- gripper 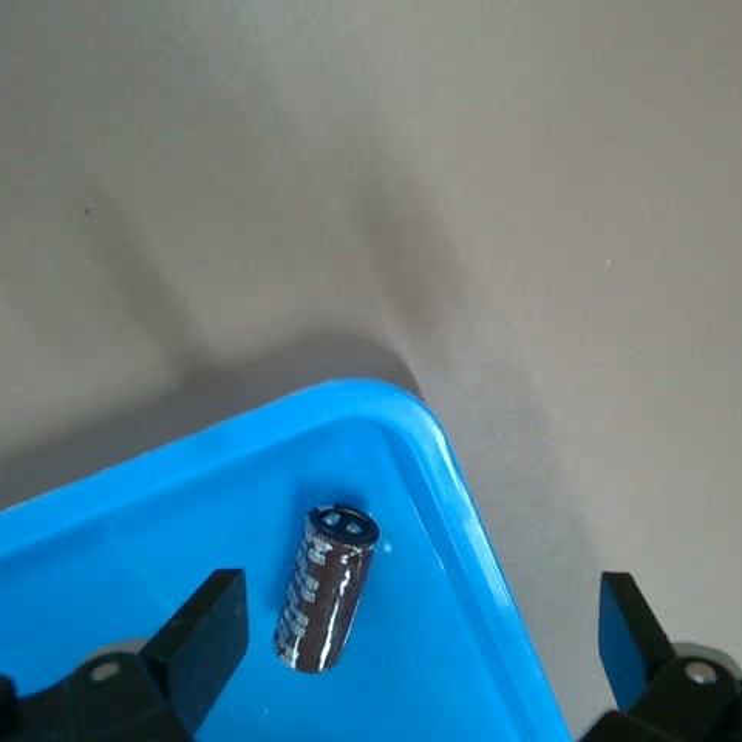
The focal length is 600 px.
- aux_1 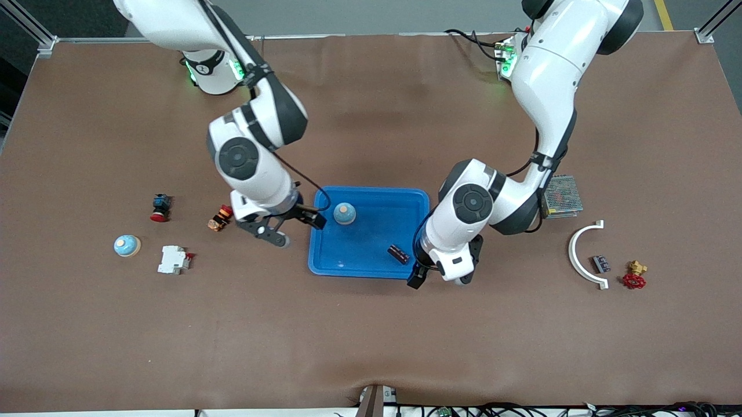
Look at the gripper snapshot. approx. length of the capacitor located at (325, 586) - 6.6 centimetres
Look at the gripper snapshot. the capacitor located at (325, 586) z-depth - 22.7 centimetres
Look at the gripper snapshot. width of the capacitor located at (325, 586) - 2.8 centimetres
